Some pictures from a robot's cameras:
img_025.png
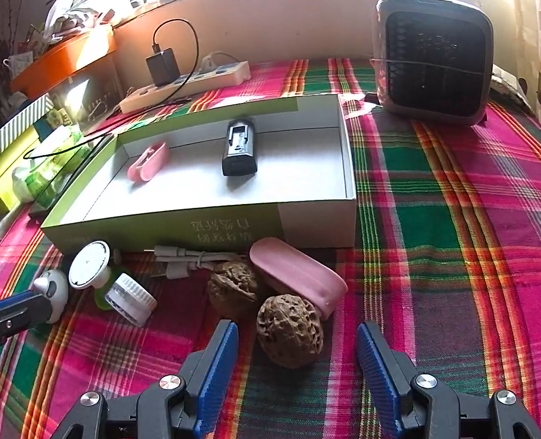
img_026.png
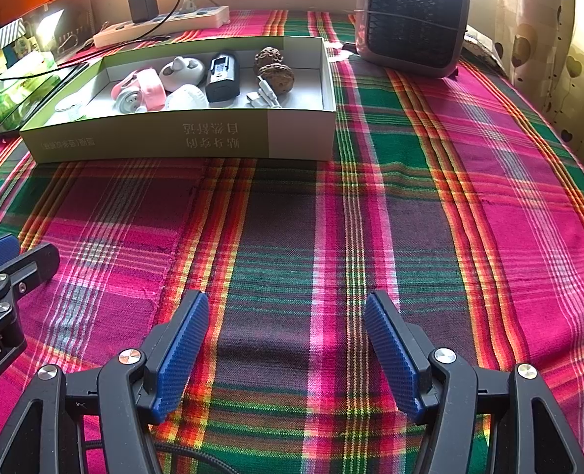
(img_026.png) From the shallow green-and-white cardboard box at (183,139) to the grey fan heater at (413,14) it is 248 millimeters.
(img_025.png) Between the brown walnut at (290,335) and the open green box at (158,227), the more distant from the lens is the open green box.
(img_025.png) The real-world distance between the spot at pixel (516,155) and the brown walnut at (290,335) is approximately 270 millimeters.
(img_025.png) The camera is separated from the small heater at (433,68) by 200 millimeters.
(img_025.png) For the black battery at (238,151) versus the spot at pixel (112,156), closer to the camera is the black battery at (238,151).
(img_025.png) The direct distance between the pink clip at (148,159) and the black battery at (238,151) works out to 95 millimeters.
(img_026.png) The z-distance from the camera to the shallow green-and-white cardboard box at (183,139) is 167 millimeters.
